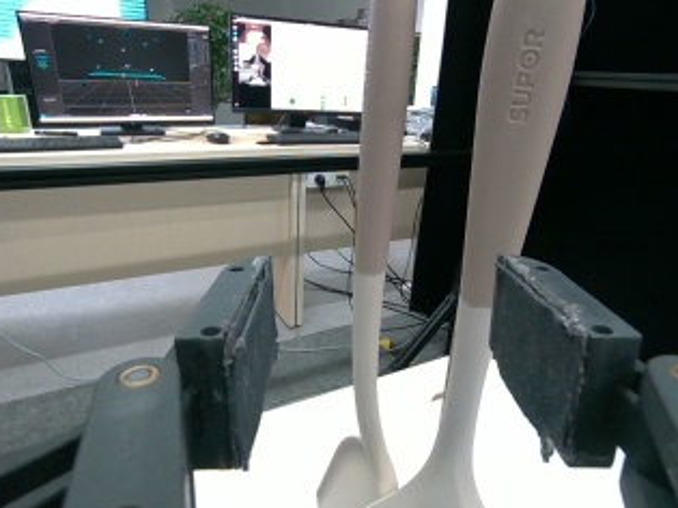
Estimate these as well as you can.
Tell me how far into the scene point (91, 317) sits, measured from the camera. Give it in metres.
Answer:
roughly 1.965 metres
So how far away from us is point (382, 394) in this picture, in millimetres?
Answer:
roughly 585 millimetres
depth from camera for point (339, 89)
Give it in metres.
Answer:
roughly 2.013 metres
